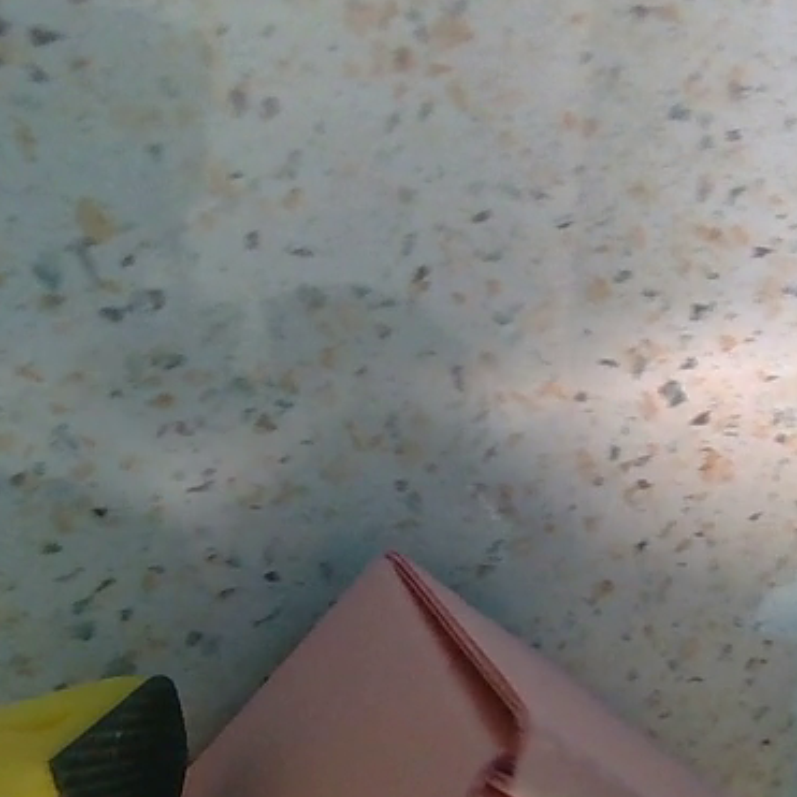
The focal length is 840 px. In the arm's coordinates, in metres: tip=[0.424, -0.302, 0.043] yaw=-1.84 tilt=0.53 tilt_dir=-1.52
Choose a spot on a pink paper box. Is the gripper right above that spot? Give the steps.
Pink paper box: pixel (417, 780)
Spot straight below the gripper: (511, 722)
Offset right in the picture ≈ -0.016 m
Offset up in the picture ≈ 0.007 m, ignoring height (the point only appears below the landing spot because of the viewpoint)
Picture right, in the arm's axes = (cos(yaw), sin(yaw)) = (cos(-1.84), sin(-1.84)) = (-0.266, -0.964)
Picture up, in the arm's axes = (-sin(yaw), cos(yaw)) = (0.964, -0.266)
Move = offset right × picture right + offset up × picture up = -0.016 × (-0.266, -0.964) + 0.007 × (0.964, -0.266) = (0.011, 0.014) m
Goal = tip + move = (0.424, -0.302) + (0.011, 0.014) = (0.435, -0.288) m
Distance to move = √(0.011² + 0.014²) = 0.018 m
Lined up (within 0.02 m)? 0.018 < 0.02, so yes
